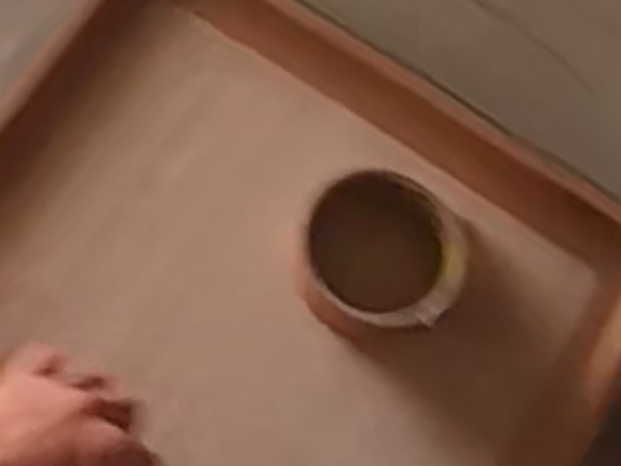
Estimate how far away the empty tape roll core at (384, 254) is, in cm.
67.4
